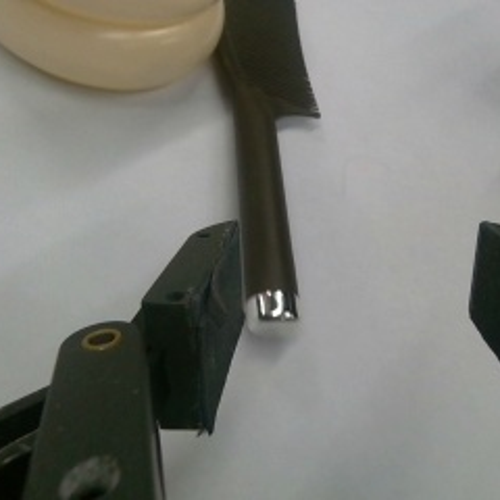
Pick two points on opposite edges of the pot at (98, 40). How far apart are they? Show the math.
True size ≈ 8.1 cm
Edges: (3, 45), (215, 45)
Size in pixels = 215 - 3 = 212 px
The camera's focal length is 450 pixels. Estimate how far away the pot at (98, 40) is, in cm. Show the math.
Depth = focal length · true size / size in pixels = 450 · 8.1 / 212 = 17.2 cm
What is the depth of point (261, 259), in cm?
16.1
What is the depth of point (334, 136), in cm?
23.4
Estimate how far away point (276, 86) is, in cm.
22.2
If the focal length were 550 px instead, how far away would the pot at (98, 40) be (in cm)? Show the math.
Depth = focal length · true size / size in pixels = 550 · 8.1 / 212 = 21.0 cm
